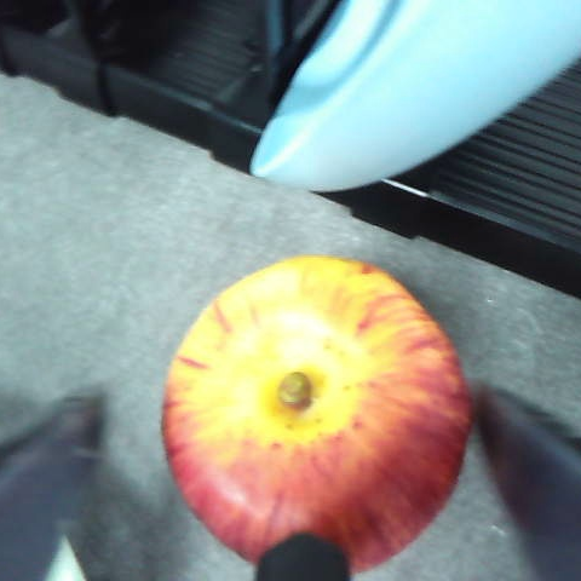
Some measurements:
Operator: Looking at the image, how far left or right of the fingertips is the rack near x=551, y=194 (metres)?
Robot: Right: 0.086 metres
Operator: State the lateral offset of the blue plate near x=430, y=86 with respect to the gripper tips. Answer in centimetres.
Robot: Right: 1.9 centimetres
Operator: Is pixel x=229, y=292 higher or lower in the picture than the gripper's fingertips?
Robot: Higher
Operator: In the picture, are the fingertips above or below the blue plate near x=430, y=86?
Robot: Below
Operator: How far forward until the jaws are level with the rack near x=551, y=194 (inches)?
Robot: 2.6 inches
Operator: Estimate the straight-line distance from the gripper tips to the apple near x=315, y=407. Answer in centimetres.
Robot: 2.6 centimetres
